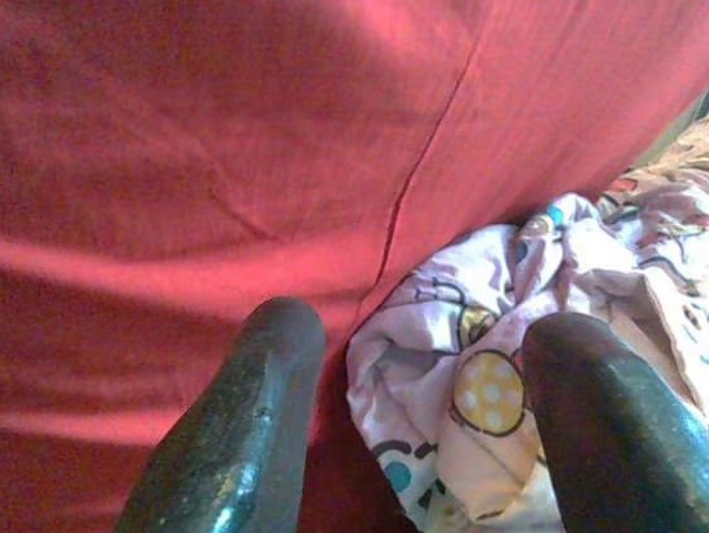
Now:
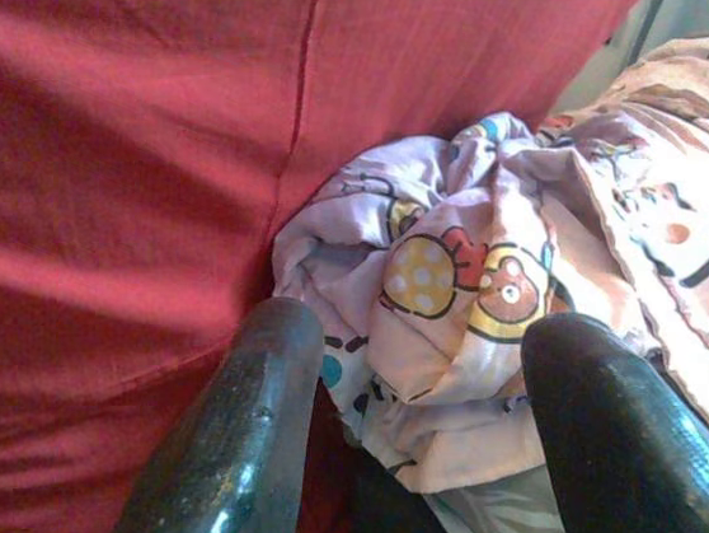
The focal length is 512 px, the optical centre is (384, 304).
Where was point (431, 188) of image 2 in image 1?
[500, 293]
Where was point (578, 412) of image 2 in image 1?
on the gripper
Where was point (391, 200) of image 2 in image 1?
[462, 308]
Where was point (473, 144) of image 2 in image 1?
[541, 243]
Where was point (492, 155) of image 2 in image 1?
[559, 251]
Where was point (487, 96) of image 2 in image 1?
[555, 187]
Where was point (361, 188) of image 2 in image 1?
[433, 296]
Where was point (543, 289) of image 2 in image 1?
hidden
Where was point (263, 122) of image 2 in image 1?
[354, 271]
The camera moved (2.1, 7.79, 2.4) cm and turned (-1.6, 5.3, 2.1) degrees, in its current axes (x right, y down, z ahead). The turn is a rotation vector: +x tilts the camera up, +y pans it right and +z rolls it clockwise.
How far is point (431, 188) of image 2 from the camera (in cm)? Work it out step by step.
Same point in image 1: (500, 293)
Lens distortion: small
Corrected for the turn = (500, 293) rotated by (1.6, -5.3, -2.1) degrees = (450, 276)
Disparity in y = 276 - 188 = 88 px
Pixels from centre = 276 - 304 = -28 px
Depth = (focal length * move down - pixels from centre * move ahead) / disparity = (512 * 7.79 - (-28) * 2.4) / 88 = (3988.48 - (-67.2)) / 88 = 4055.68 / 88 = 46.1 cm
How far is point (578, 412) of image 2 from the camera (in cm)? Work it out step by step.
Same point in image 1: it moves with the camera, so can't triangulate
Depth by eye: about 8.0 cm
